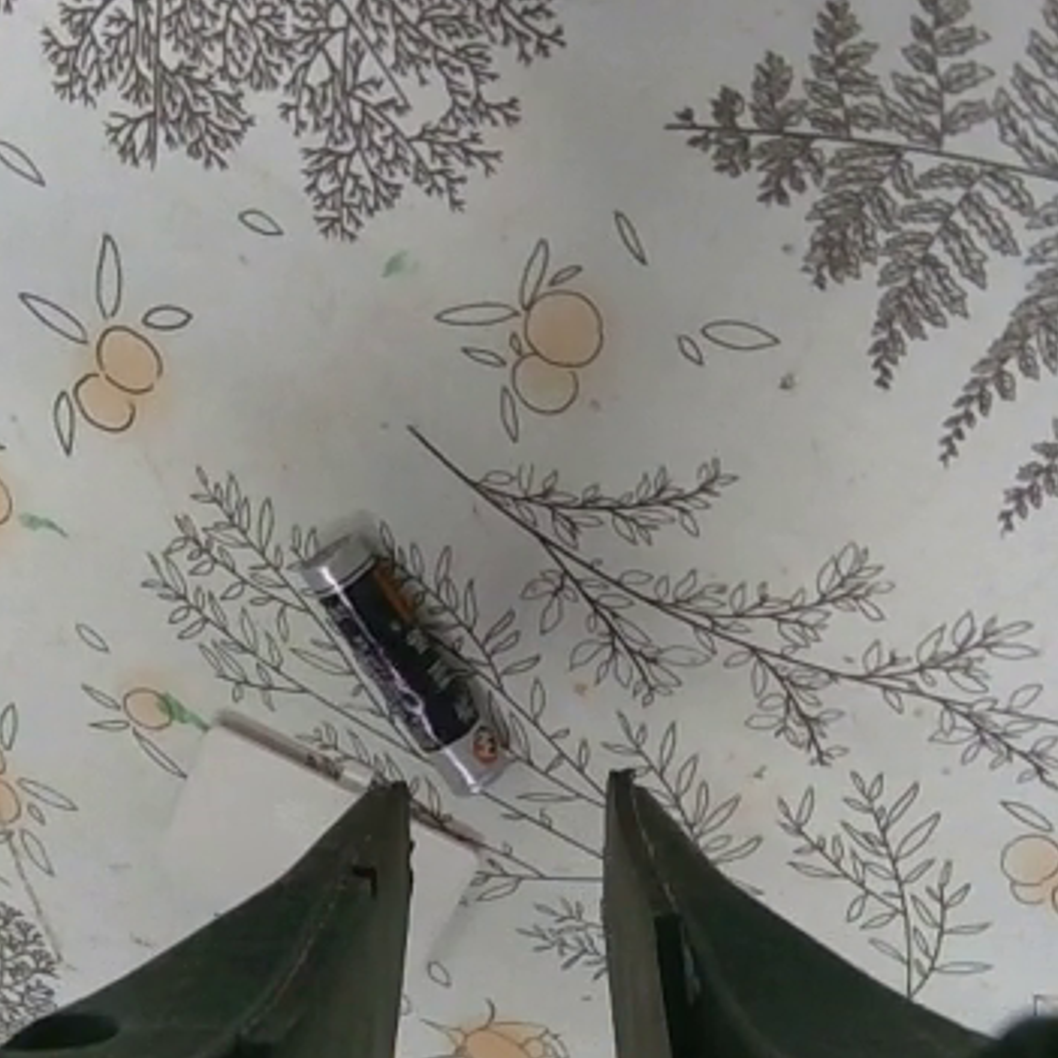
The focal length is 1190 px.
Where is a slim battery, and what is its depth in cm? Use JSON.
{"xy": [351, 580], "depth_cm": 16.7}
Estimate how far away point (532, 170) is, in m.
0.14
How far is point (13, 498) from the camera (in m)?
0.18
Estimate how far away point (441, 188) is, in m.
0.14
